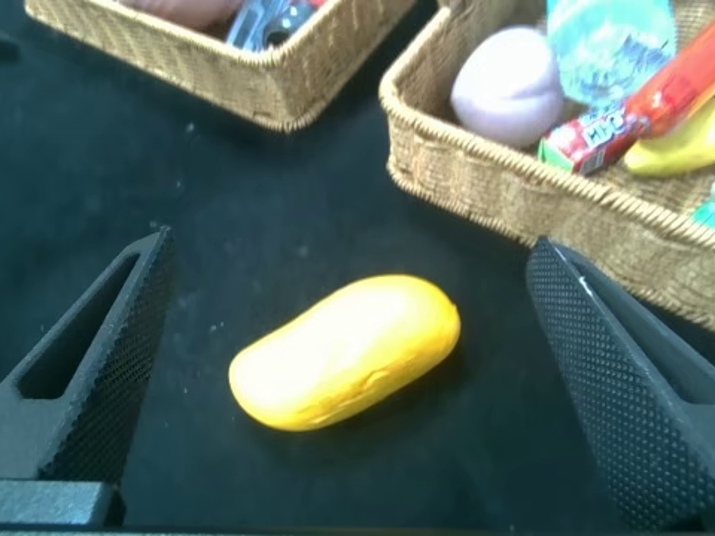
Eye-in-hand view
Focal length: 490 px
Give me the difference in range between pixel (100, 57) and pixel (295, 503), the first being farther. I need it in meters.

0.20

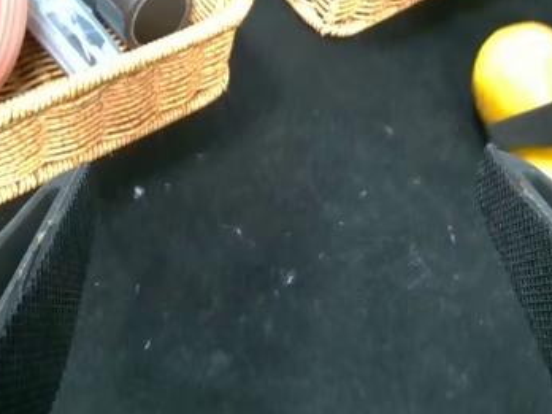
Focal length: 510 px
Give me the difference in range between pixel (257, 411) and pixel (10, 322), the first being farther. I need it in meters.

0.16

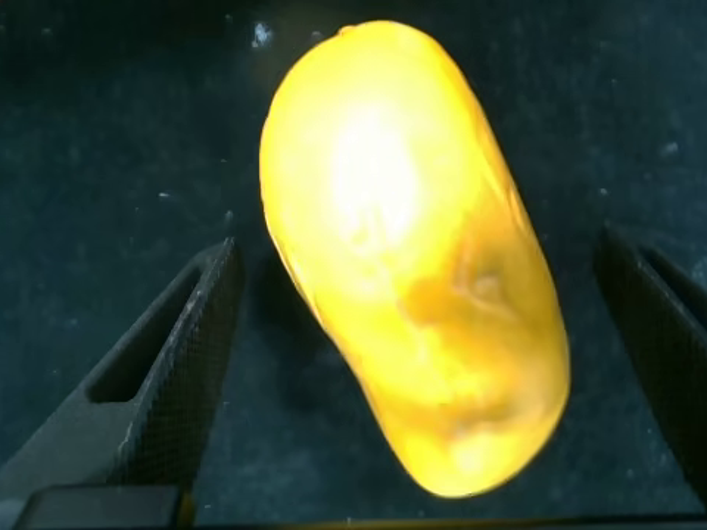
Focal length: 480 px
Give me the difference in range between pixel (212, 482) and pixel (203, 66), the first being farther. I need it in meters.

0.02

